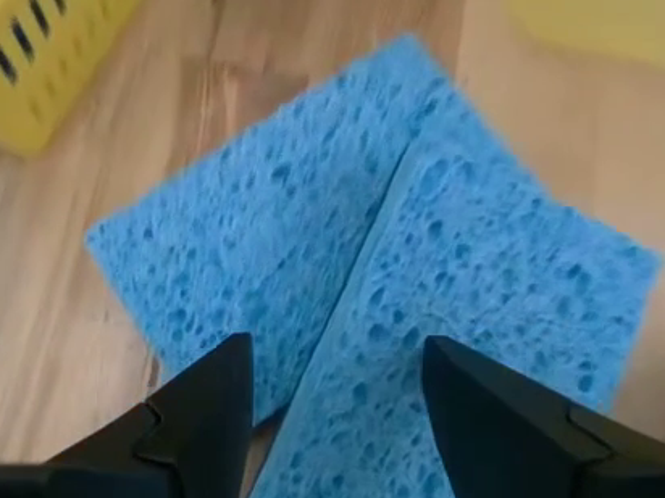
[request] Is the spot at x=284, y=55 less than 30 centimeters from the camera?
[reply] Yes.
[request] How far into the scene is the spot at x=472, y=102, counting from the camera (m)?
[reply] Somewhere near 0.163 meters.
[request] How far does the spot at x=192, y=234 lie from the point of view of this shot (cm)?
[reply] I'd say 13.8 centimeters.
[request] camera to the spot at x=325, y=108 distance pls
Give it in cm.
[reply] Depth: 14.7 centimeters.
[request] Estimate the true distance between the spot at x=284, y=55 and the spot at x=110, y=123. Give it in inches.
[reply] Roughly 2.2 inches in a straight line.
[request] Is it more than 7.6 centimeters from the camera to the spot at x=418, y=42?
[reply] Yes.
